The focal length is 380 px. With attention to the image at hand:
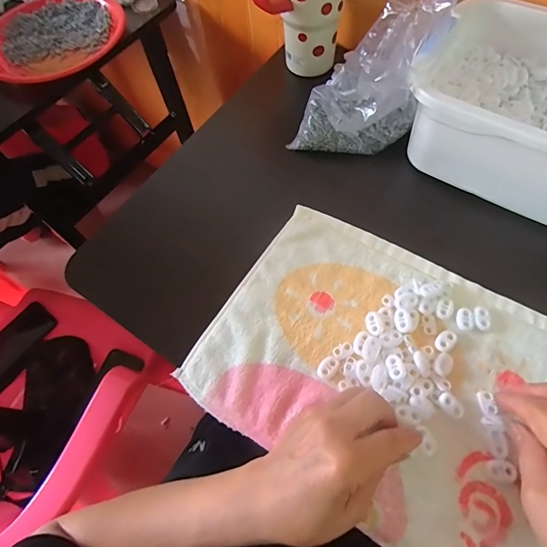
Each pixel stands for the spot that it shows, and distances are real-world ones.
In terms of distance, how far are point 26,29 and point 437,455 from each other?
2.750 feet

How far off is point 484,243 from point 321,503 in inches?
14.14

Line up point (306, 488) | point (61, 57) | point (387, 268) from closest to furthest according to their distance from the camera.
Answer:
point (306, 488) < point (387, 268) < point (61, 57)

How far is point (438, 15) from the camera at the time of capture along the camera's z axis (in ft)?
1.130

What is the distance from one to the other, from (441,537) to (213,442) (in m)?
0.320

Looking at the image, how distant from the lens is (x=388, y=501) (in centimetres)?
31.5

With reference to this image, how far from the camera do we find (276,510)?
0.943 ft

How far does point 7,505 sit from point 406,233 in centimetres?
80.4

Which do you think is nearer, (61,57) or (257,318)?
(257,318)

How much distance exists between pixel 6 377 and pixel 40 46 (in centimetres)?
67.1

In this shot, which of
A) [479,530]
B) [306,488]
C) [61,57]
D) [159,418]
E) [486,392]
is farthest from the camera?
[159,418]

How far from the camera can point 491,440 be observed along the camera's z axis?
1.067 feet

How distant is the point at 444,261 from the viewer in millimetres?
507

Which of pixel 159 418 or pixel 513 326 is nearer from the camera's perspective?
pixel 513 326

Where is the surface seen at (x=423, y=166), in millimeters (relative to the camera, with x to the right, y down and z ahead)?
(173, -125, 428)

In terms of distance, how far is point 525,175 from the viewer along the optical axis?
0.364 m

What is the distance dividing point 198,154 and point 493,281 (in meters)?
0.400

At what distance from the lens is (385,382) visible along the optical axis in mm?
344

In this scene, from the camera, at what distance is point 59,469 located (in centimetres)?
60.2

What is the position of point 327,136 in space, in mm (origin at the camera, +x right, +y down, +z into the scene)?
(67, -170, 451)

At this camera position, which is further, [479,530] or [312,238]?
[312,238]

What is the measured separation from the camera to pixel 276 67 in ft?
1.743

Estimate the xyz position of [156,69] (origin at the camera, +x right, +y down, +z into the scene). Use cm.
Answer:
(-24.9, -43.6, 76.9)
